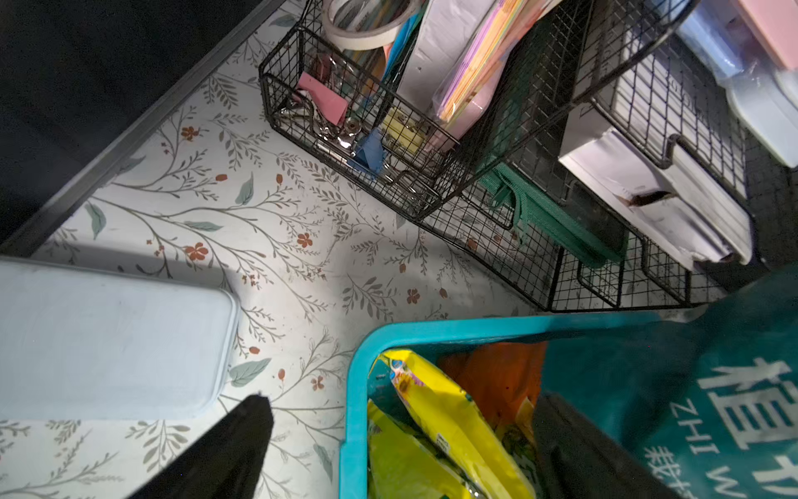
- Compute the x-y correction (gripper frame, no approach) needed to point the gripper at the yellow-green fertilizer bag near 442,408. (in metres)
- right: 0.028 m, down: 0.080 m
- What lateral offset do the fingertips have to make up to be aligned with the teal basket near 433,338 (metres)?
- right: 0.025 m
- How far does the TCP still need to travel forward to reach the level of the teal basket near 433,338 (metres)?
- 0.087 m
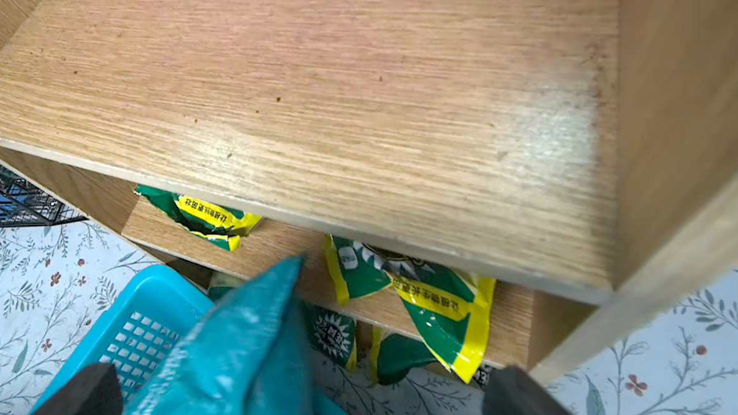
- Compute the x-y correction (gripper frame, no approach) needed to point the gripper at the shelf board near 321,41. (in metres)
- right: 0.004 m, up: 0.047 m
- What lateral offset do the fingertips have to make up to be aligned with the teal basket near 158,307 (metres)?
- left: 0.146 m
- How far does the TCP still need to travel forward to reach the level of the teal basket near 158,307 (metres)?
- 0.236 m
